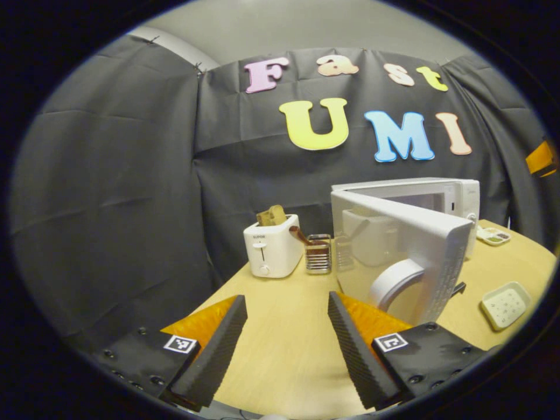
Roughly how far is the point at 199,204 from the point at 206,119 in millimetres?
539

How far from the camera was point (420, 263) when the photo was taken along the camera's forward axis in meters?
0.103

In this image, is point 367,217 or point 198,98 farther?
point 198,98

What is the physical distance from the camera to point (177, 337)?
0.066 m

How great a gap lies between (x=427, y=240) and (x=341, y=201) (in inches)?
8.89

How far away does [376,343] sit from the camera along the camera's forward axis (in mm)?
60

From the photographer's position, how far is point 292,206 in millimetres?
866

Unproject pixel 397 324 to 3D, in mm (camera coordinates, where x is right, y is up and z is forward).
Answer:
(70, -78, 75)

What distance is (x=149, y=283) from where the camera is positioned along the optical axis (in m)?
0.559

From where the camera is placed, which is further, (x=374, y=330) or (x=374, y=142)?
(x=374, y=142)

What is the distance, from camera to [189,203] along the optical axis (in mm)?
806

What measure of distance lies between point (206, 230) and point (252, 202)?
0.309m

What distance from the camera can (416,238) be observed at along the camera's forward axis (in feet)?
0.362

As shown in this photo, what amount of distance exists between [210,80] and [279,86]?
479mm

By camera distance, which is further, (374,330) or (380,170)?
(380,170)

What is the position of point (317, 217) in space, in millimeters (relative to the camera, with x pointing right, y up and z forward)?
(174, -42, 860)

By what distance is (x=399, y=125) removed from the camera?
0.742m
